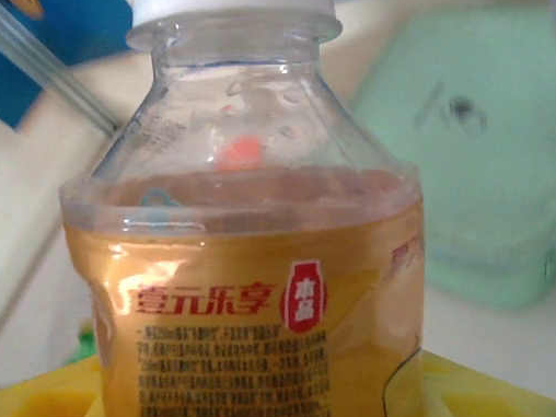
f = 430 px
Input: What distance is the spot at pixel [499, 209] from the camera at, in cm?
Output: Somewhere near 31.1 cm.
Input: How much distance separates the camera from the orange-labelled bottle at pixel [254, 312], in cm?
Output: Roughly 5.0 cm.
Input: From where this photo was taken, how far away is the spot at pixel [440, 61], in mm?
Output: 412 mm, roughly.
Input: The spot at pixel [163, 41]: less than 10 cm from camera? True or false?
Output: True
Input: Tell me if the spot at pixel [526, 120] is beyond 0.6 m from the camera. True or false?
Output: False
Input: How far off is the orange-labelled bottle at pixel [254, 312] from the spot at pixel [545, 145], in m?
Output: About 0.342 m.
